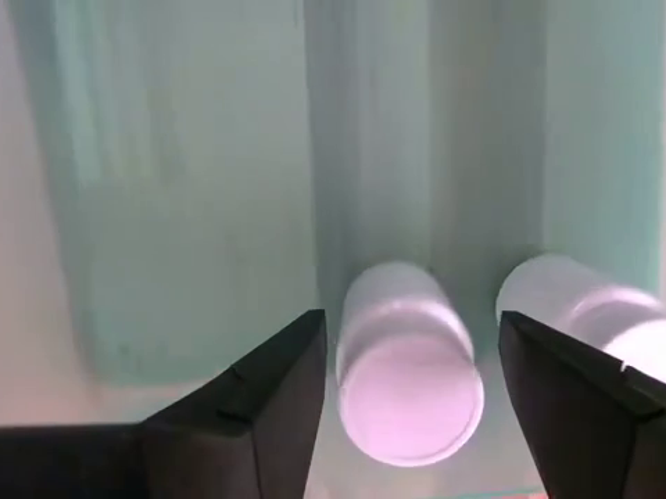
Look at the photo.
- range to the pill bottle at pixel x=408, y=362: 9.3 centimeters
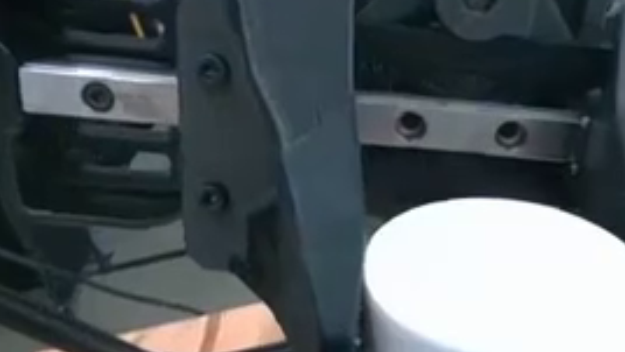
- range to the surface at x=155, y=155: 16.2 centimeters
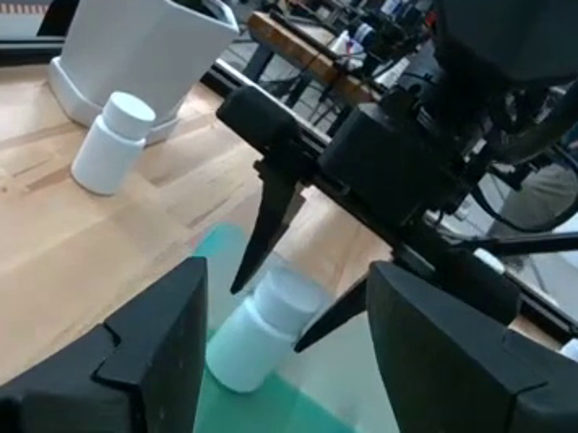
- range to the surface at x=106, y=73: 44.0 centimeters
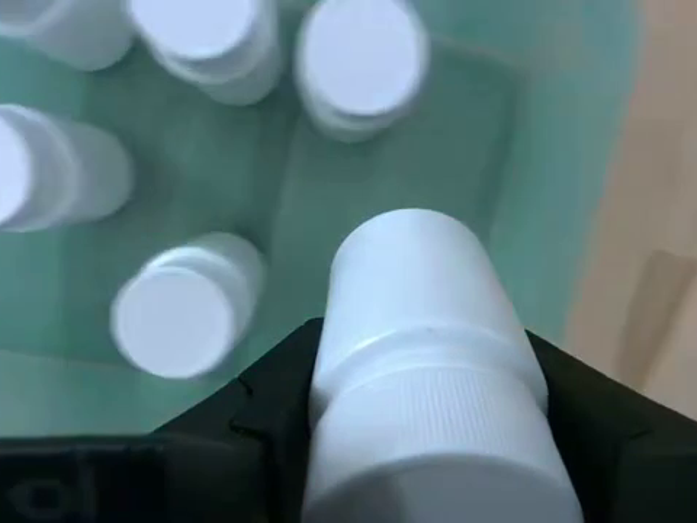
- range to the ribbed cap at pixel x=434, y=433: 5.7 centimeters
